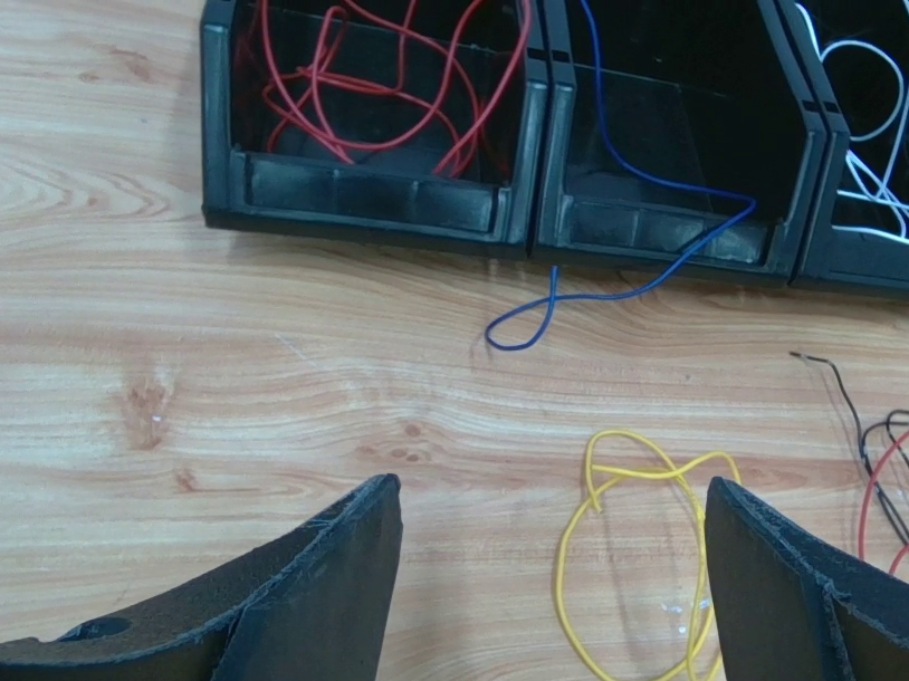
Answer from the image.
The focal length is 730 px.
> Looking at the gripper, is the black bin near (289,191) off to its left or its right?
Left.
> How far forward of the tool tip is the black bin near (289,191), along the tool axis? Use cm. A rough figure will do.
Around 15 centimetres.
